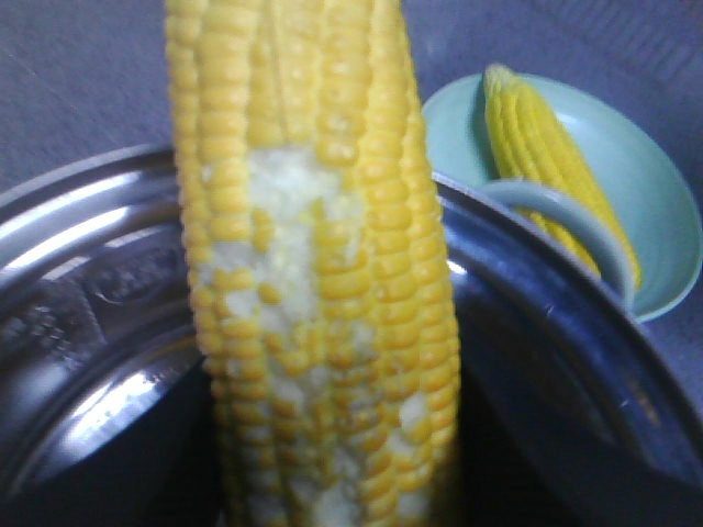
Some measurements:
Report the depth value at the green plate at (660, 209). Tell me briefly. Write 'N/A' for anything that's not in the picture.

Looks like 0.360 metres.

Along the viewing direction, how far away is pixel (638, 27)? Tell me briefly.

Roughly 0.526 metres from the viewpoint.

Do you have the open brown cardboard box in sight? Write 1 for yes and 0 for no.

0

